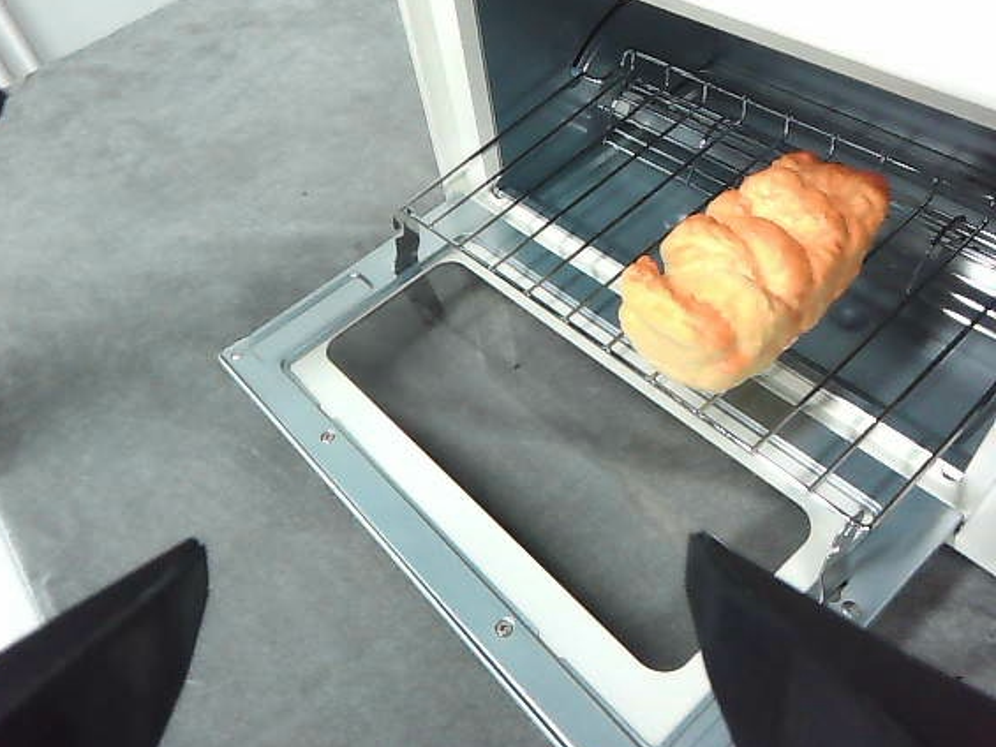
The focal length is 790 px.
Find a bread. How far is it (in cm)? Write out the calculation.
Location: (755, 266)
Edge pixels: (647, 359), (868, 172)
Size in the image = sqrt((868 - 647)^2 + (359 - 172)^2) = 289 px
True size ≈ 10.6 cm
Depth = focal length * true size / size in the image = 790 * 10.6 / 289 = 29.0 cm
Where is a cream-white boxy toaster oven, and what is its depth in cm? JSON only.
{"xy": [460, 383], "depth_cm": 42.5}
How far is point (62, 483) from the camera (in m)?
0.43
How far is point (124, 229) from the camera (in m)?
0.56
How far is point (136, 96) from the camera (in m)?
0.68
